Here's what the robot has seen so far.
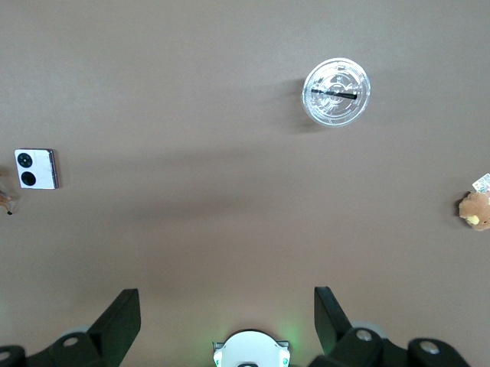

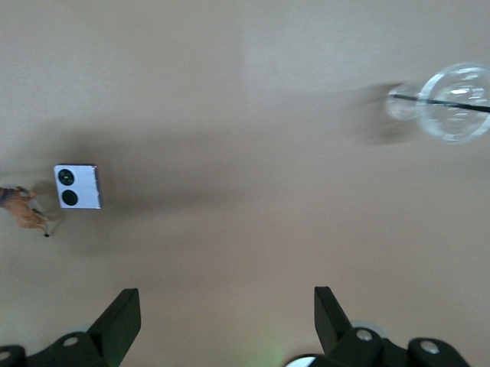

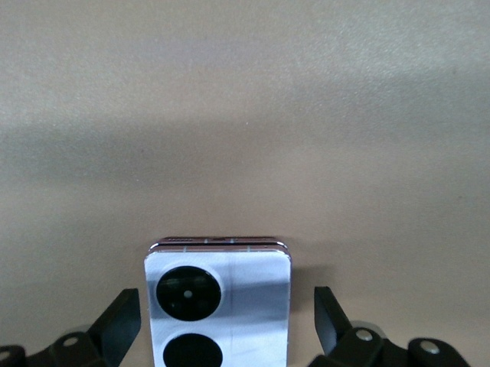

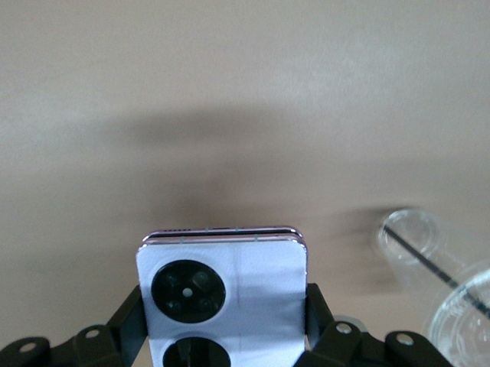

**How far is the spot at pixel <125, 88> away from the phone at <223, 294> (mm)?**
roughly 237 mm

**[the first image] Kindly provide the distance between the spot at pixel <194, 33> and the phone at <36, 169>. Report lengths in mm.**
roughly 430 mm

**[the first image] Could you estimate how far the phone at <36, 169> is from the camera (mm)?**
roughly 616 mm

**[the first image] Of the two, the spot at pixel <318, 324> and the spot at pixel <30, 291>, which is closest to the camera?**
the spot at pixel <318, 324>

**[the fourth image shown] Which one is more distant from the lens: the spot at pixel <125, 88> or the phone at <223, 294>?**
the spot at pixel <125, 88>

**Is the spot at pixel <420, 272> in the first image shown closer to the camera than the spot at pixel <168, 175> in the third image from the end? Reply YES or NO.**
NO

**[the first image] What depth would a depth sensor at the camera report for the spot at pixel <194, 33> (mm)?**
roughly 547 mm

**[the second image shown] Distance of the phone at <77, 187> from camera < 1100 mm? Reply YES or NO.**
YES

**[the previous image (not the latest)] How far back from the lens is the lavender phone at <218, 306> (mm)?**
roughly 148 mm

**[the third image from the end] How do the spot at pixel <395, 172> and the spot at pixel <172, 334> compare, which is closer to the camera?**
the spot at pixel <395, 172>

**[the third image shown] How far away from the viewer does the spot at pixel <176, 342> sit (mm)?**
roughly 151 mm

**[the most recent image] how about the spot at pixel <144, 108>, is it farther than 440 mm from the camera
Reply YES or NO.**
NO

